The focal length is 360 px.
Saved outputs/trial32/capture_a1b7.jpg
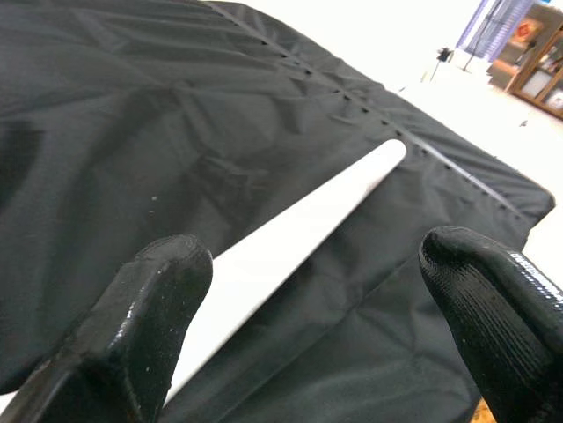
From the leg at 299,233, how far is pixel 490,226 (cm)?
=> 23.2
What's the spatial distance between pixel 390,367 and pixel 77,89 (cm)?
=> 31.4
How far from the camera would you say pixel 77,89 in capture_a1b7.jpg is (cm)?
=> 29.8
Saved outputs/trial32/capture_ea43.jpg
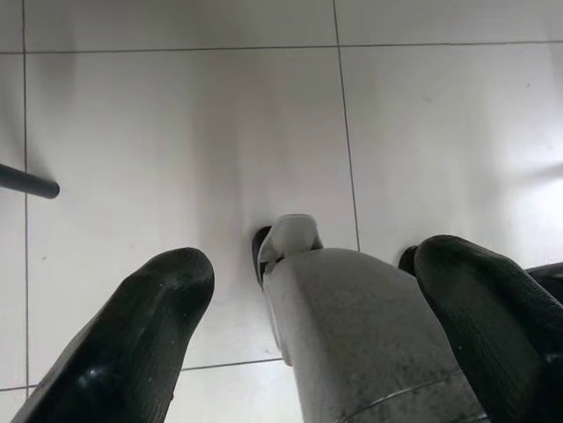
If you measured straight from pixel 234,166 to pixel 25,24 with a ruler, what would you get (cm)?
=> 43.2
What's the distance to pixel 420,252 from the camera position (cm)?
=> 10.4
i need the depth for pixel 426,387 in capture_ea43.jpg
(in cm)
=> 9.6
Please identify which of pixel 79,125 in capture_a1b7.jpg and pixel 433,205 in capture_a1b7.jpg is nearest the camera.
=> pixel 79,125 in capture_a1b7.jpg
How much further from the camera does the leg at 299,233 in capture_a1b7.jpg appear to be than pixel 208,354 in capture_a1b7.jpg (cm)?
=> 6.7
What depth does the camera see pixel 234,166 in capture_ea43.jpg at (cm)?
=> 62.4
